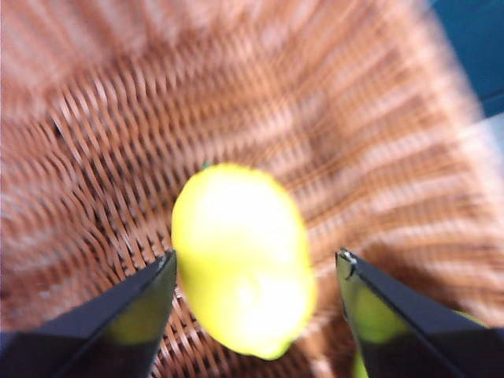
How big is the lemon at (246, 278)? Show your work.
Actual span ≈ 7.9 cm
Edges: (224, 164), (263, 359)
Apparent span = sqrt((263 - 224)^2 + (359 - 164)^2) = 199 px
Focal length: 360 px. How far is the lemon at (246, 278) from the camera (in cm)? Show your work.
Depth = focal length * actual span / apparent span = 360 * 7.9 / 199 = 14.3 cm
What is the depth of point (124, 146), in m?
0.185
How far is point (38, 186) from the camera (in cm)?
17.7
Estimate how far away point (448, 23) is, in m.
0.218
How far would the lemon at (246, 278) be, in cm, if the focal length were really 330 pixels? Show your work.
Depth = focal length * actual span / apparent span = 330 * 7.9 / 199 = 13.1 cm
